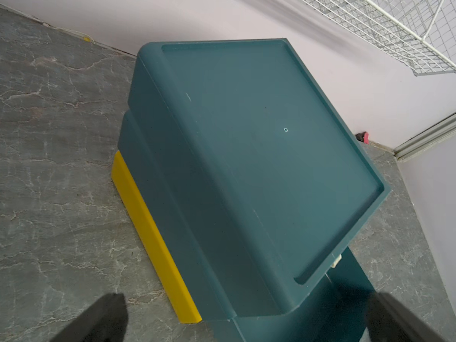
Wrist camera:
<question>Suppose you drive the end effector forward by 11 centimeters. Would you still come up short of the yellow strip? Return a boolean.</question>
<answer>True</answer>
<question>For the next grasp on the yellow strip, shift left or shift right?</question>
<answer>Left.</answer>
